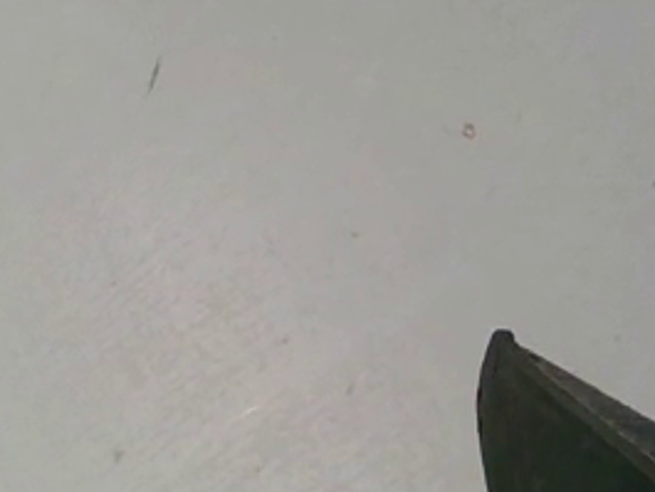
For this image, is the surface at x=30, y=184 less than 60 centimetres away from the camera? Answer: yes
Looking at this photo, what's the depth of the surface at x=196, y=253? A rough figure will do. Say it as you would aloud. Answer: thirty-six centimetres
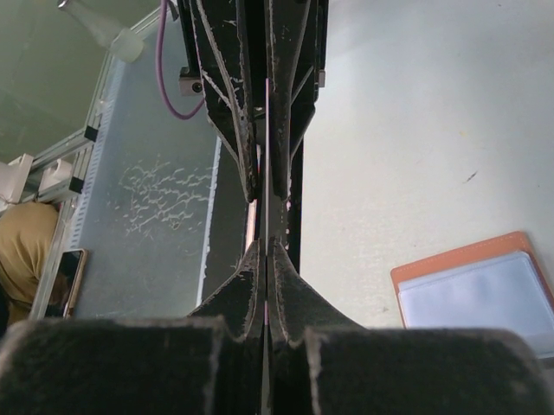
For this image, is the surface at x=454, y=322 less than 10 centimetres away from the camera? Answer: no
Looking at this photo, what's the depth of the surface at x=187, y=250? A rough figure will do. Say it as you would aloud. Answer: forty-nine centimetres
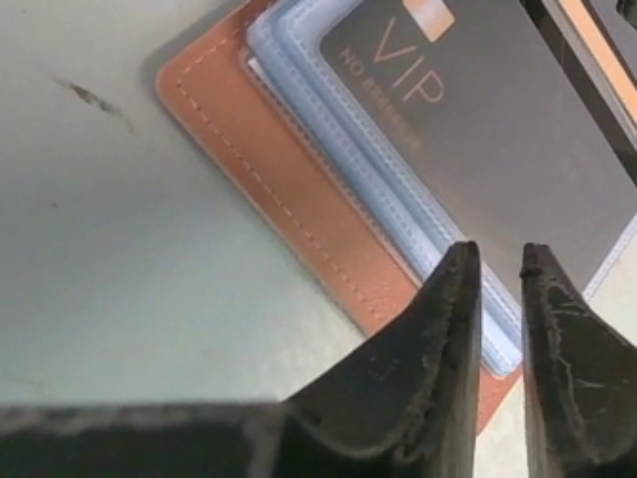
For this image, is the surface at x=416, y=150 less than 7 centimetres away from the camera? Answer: no
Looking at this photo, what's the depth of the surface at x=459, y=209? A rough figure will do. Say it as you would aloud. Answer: seventeen centimetres
